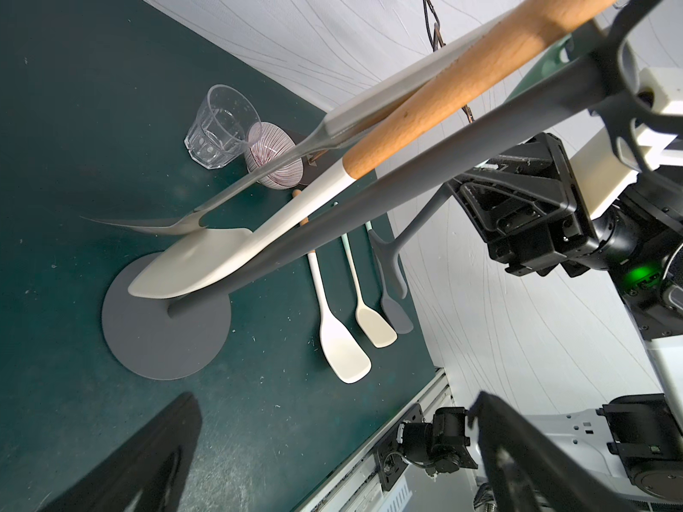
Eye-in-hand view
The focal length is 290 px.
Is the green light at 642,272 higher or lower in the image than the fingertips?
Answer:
higher
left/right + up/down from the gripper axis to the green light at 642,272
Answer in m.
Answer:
right by 0.253 and down by 0.037
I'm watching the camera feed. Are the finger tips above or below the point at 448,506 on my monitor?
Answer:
above
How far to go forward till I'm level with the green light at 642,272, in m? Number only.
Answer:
0.140
